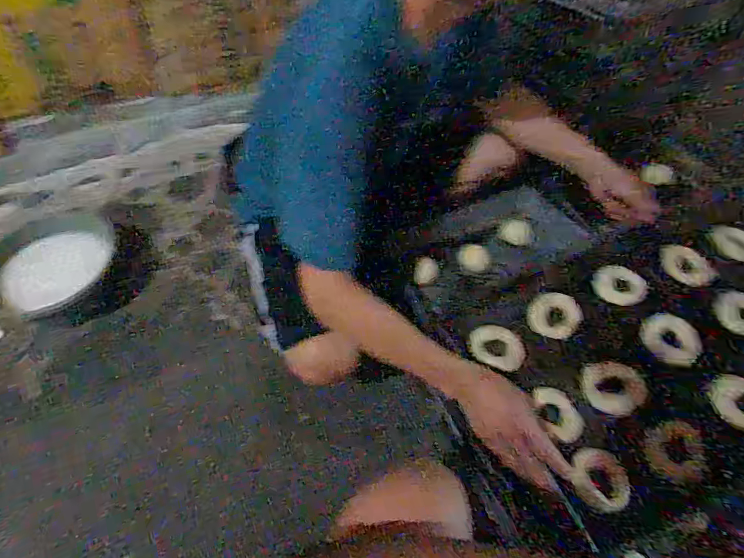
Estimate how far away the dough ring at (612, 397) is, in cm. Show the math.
Edges: (581, 389), (647, 389)
Physical size ≈ 9.8 cm
Apparent size = 647 − 581 = 66 px
Focal length ≈ 460 px
Depth = focal length × physical size / apparent size = 460 × 9.8 / 66 = 68.3 cm
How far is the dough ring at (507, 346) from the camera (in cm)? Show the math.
Edges: (469, 348), (525, 348)
Physical size ≈ 8.8 cm
Apparent size = 525 − 469 = 56 px
Depth = focal length × physical size / apparent size = 460 × 8.8 / 56 = 72.3 cm
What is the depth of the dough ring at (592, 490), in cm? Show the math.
Edges: (600, 449), (601, 512)
Physical size ≈ 8.3 cm
Apparent size = √((601 − 600)² + (512 − 449)²) = 63 px
Depth = focal length × physical size / apparent size = 460 × 8.3 / 63 = 60.6 cm
